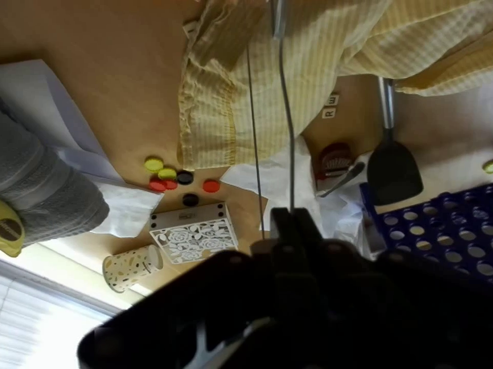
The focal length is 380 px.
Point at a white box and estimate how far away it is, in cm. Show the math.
Pixel: (195, 235)
Opposite edges: (154, 241), (232, 227)
Size in the image = √((232 − 154)² + (241 − 227)²) = 79 px
Physical size ≈ 15.7 cm
Depth = focal length × physical size ÷ size in the image = 380 × 15.7 ÷ 79 = 75.5 cm
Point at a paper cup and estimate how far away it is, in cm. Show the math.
Pixel: (132, 266)
Opposite edges: (103, 277), (162, 261)
Size in the image = √((162 − 103)² + (277 − 261)²) = 61 px
Physical size ≈ 12.6 cm
Depth = focal length × physical size ÷ size in the image = 380 × 12.6 ÷ 61 = 78.5 cm
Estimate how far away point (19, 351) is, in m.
0.699
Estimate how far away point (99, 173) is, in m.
0.626
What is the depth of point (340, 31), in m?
0.367
